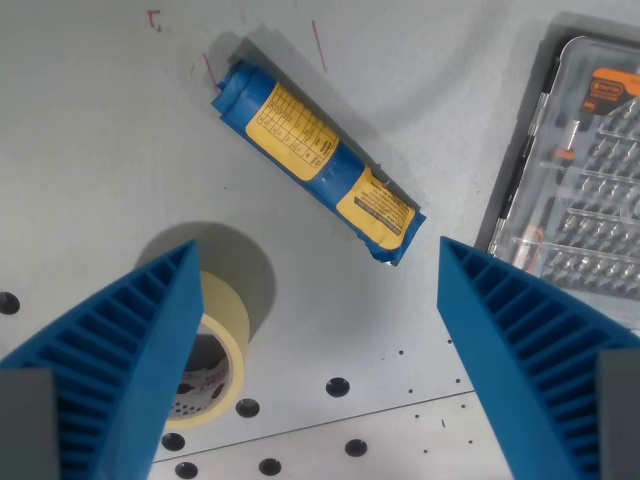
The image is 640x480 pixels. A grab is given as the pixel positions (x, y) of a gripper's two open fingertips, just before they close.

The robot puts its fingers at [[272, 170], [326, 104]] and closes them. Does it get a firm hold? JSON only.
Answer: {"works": true}

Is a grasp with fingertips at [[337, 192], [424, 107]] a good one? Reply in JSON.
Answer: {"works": false, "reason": "finger_hits_object"}

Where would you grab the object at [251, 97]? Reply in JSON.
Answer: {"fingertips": [[290, 194], [358, 124]]}

